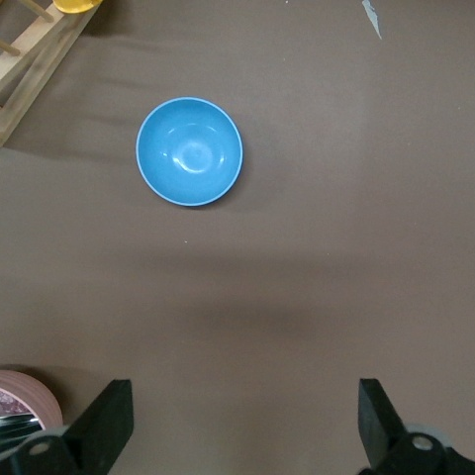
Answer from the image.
fingers -> the blue bowl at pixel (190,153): lateral, vertical, depth? left 101 mm / up 150 mm / forward 374 mm
